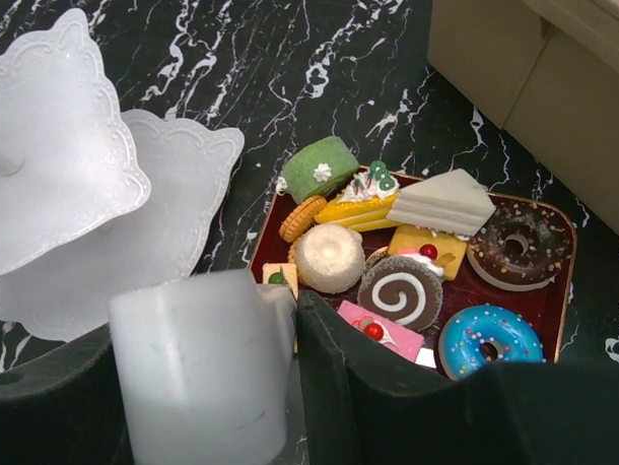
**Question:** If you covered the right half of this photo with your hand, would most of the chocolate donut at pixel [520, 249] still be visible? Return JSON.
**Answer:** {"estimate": "no"}

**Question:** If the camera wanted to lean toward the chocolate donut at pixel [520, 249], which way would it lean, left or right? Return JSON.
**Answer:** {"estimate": "right"}

